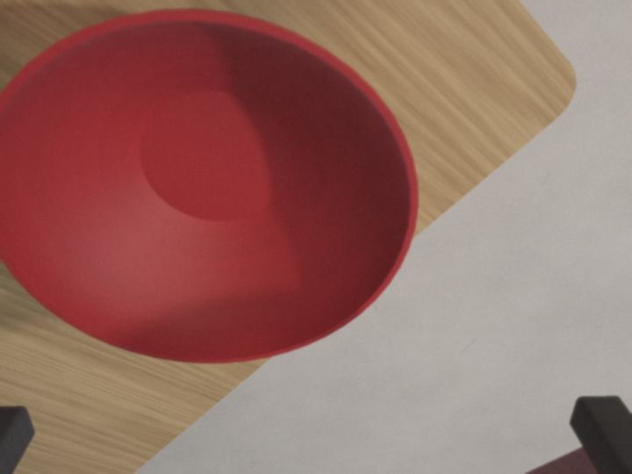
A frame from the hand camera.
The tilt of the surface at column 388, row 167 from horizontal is 60°.
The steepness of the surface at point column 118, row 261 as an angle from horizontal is 47°.
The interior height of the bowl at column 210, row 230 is 2.9 cm.
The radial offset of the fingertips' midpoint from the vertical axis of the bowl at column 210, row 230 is 2.8 cm.
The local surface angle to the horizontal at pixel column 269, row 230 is 36°.
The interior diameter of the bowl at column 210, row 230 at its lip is 8.9 cm.
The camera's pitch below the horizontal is 51°.
